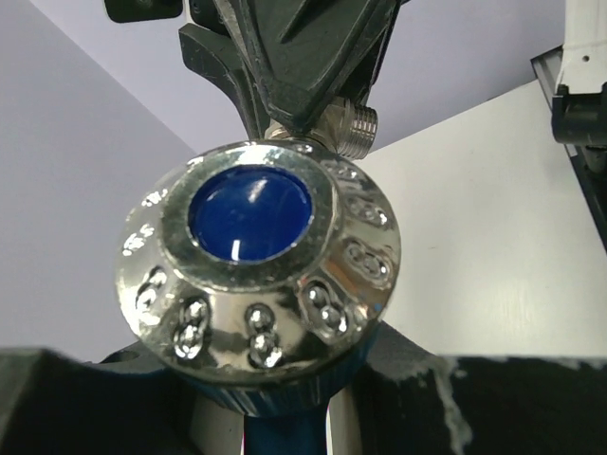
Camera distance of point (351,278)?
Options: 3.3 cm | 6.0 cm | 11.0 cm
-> 6.0 cm
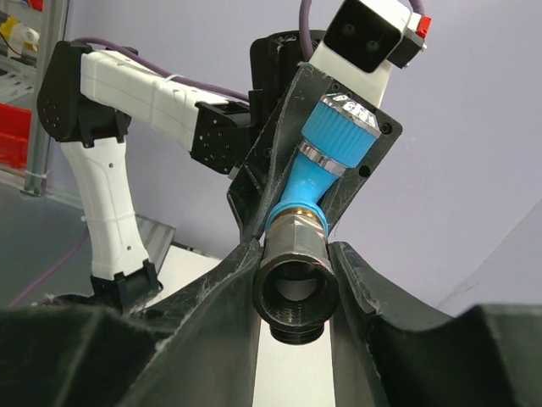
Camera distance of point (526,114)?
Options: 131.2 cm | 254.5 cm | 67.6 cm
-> 67.6 cm
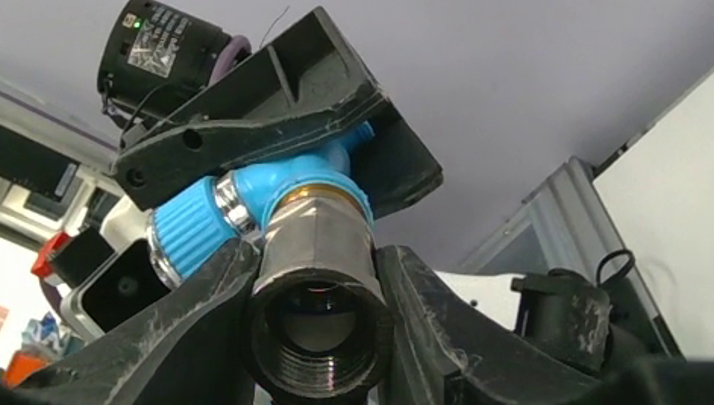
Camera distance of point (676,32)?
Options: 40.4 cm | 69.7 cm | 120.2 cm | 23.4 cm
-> 69.7 cm
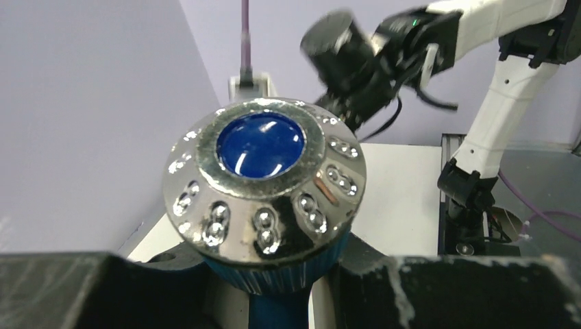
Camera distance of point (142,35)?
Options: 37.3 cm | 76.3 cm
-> 76.3 cm
